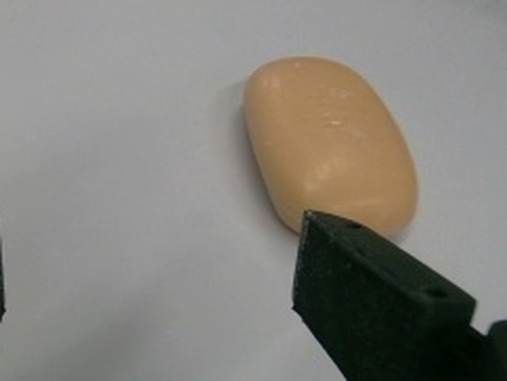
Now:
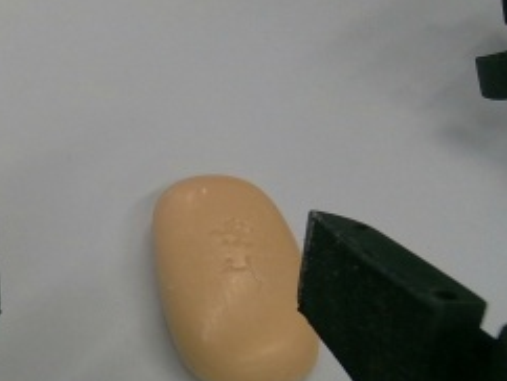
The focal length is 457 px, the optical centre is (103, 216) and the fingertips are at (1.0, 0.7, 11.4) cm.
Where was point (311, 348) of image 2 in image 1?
[410, 203]
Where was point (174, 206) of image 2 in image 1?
[268, 78]
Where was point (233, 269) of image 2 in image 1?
[332, 125]
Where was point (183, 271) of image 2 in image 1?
[280, 128]
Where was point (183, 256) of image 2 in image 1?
[280, 116]
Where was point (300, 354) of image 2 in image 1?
[398, 208]
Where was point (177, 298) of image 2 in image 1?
[275, 151]
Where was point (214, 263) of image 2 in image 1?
[313, 120]
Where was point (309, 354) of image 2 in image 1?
[407, 207]
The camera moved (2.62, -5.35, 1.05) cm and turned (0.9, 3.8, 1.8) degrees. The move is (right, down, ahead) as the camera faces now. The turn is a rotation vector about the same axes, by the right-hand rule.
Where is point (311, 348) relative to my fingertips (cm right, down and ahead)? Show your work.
Same point in image 1: (410, 203)
Lens distortion: small
With the camera's turn undone = (410, 203) rotated by (-0.9, -3.8, -1.8) degrees = (367, 202)
Disparity in y = 202 - 348 = -146 px
Pixels from centre = 202 - 216 = -14 px
Depth = (focal length * move down - pixels from centre * move ahead) / disparity = (457 * (-5.35) - (-14) * 1.05) / (-146) = (-2444.95 - (-14.7)) / (-146) = -2430.25 / (-146) = 16.6 cm
Right of the camera = (x - centre x) * depth / focal length = (311 - 103) * 16.6 / 457 = 7.6 cm
Down from the camera = (y - centre y) * depth / focal length = (348 - 216) * 16.6 / 457 = 4.8 cm
Offset = (right, down, depth) - fingertips = (7.6, 4.8, 16.6) - (1.0, 0.7, 11.4) = (6.6, 4.1, 5.2) cm
Between the fingers? no
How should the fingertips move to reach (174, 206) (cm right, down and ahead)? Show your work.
Same point in image 1: (268, 78)
Lens distortion: small
With the camera's turn undone = (268, 78) rotated by (-0.9, -3.8, -1.8) degrees = (230, 84)
Disparity in y = 84 - 206 = -122 px
Pixels from centre = 84 - 216 = -132 px
Depth = (focal length * move down - pixels from centre * move ahead) / disparity = (457 * (-5.35) - (-132) * 1.05) / (-122) = (-2444.95 - (-138.6)) / (-122) = -2306.35 / (-122) = 18.9 cm
Right of the camera = (x - centre x) * depth / focal length = (174 - 103) * 18.9 / 457 = 2.9 cm
Down from the camera = (y - centre y) * depth / focal length = (206 - 216) * 18.9 / 457 = -0.4 cm
Offset = (right, down, depth) - fingertips = (2.9, -0.4, 18.9) - (1.0, 0.7, 11.4) = (1.9, -1.1, 7.5) cm
Between the fingers? no
